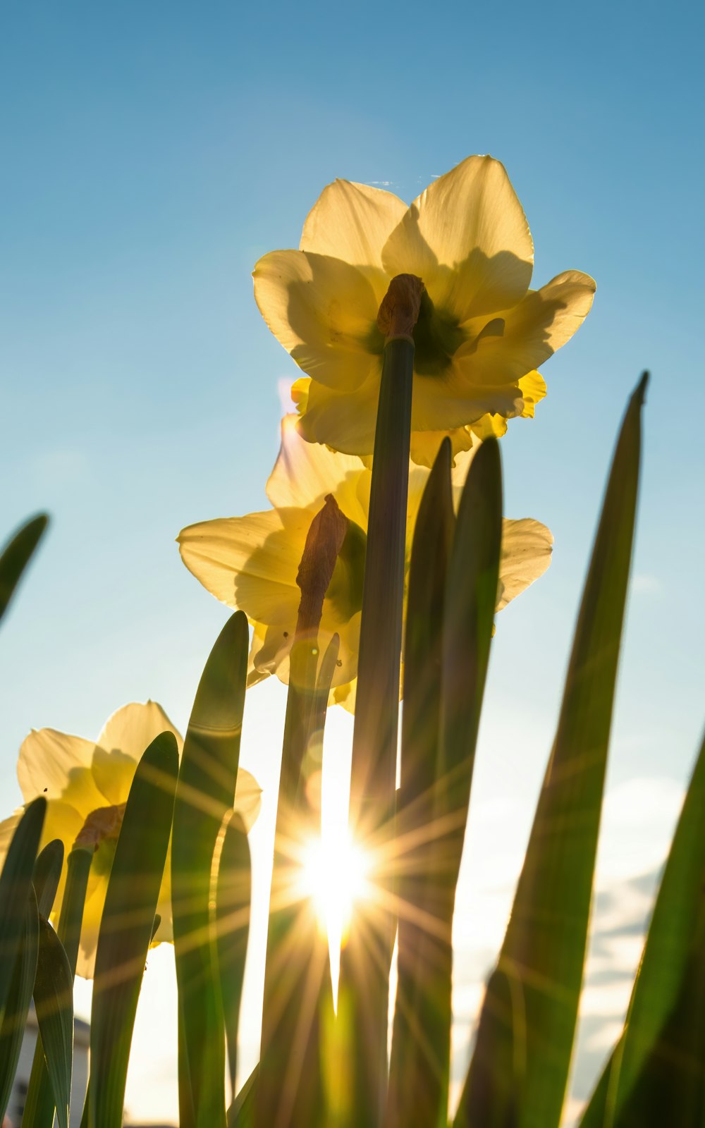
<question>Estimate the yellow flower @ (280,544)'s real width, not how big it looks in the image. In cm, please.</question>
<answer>Around 9.3 cm, I'd say.</answer>
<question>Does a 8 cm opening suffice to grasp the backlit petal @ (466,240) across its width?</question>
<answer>yes</answer>
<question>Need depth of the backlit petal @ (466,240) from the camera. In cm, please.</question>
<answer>About 35.2 cm.</answer>
